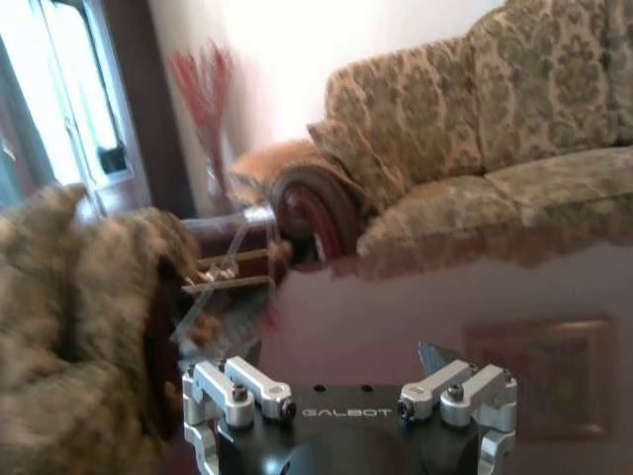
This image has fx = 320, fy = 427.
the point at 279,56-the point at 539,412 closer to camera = The point at 539,412
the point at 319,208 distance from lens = 117.3 cm
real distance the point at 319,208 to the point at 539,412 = 93.0 cm
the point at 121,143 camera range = 199.2 cm
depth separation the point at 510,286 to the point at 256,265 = 86.4 cm
